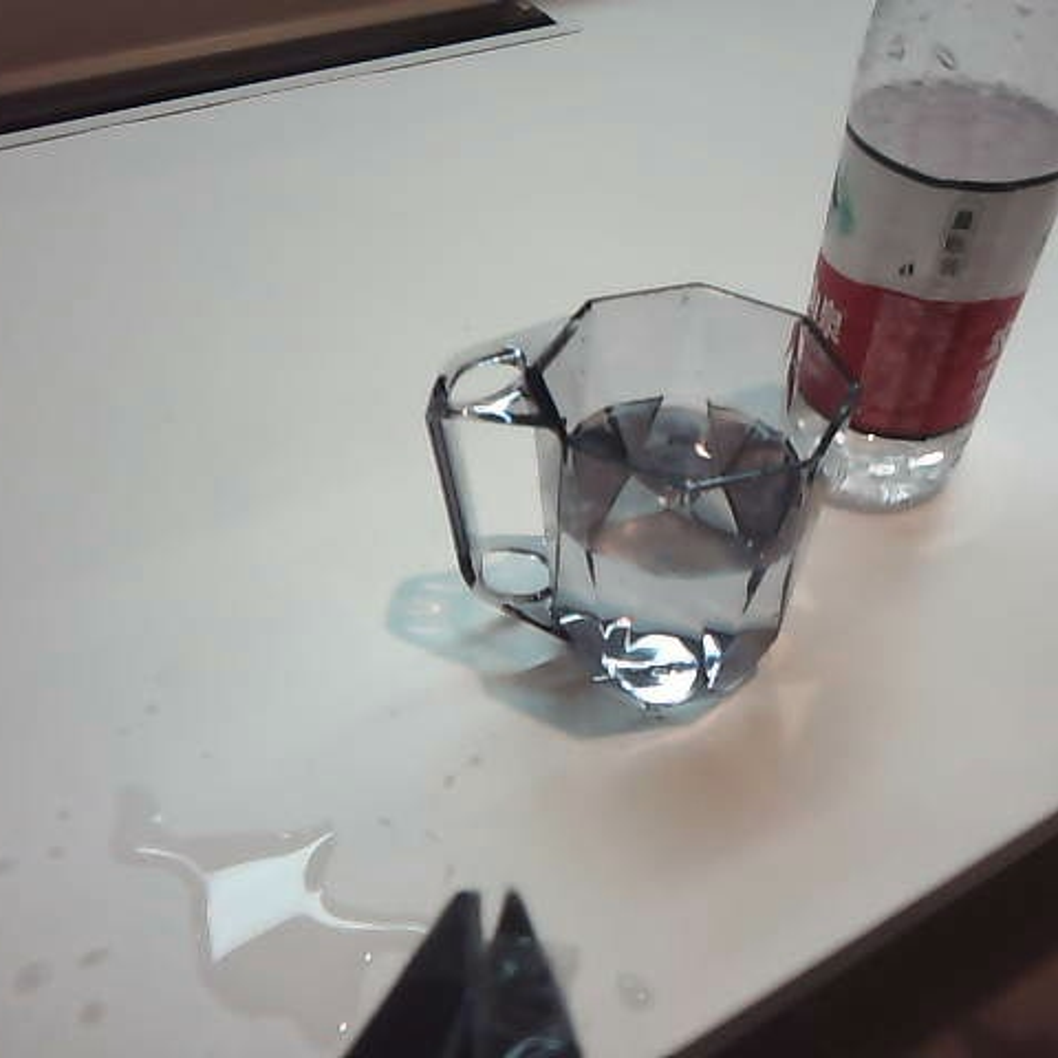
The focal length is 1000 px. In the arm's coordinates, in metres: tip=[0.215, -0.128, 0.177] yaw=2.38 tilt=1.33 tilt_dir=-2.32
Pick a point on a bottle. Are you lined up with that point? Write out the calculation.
Bottle: pixel (975, 98)
Going straight down, the gripper lands: below the picture
Gap right in the picture: about 0.107 m
Gap up in the picture: about 0.228 m
Picture right, in the arm's axes = (cos(yaw), sin(yaw)) = (cos(2.38), sin(2.38)) = (-0.724, 0.690)
Picture up, in the arm's axes = (-sin(yaw), cos(yaw)) = (-0.690, -0.724)
Move = gap right * picture right + gap up * picture up = 0.107 * (-0.724, 0.690) + 0.228 * (-0.690, -0.724) = (-0.235, -0.091) m
Goal = tip + move = (0.215, -0.128) + (-0.235, -0.091) = (-0.020, -0.219) m
Distance to move = sqrt((-0.235)^2 + (-0.091)^2) = 0.252 m
Lined up (within 0.02 m)? 0.252 >= 0.02, so no
